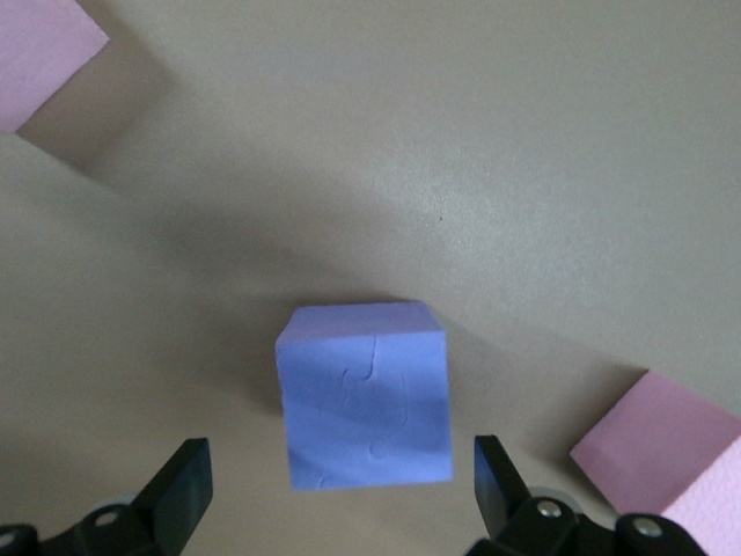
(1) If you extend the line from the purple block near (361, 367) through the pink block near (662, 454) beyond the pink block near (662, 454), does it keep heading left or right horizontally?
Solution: Right
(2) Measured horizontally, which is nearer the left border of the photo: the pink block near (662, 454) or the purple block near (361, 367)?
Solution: The purple block
